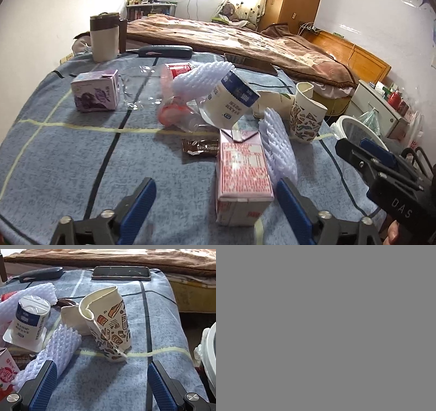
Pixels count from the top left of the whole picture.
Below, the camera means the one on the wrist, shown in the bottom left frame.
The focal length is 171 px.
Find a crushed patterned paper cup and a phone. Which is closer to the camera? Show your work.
Crushed patterned paper cup: at (107, 326), depth: about 20.6 cm
Phone: at (121, 273), depth: about 44.9 cm
Compare the depths: 20.6 < 44.9
Closer: crushed patterned paper cup
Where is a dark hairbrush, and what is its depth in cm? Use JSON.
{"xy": [41, 274], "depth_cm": 47.5}
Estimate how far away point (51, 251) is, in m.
1.050
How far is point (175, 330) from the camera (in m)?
0.239
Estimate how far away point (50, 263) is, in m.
0.789
